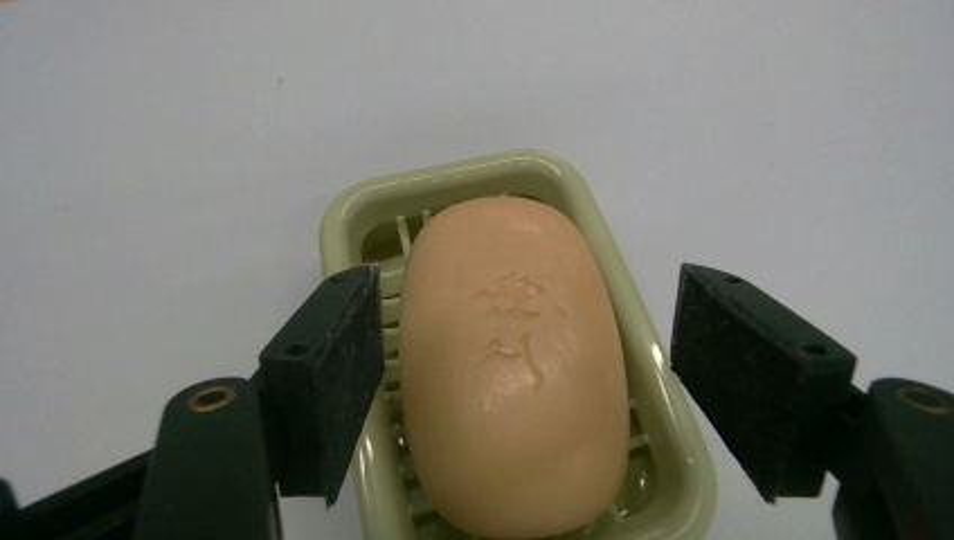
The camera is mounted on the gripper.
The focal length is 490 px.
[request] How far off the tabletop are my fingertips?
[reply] The tips are 5.1 cm up.
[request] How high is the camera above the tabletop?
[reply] The camera is at 15.6 cm.
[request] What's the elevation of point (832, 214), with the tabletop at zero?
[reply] Its height is 0.0 cm.
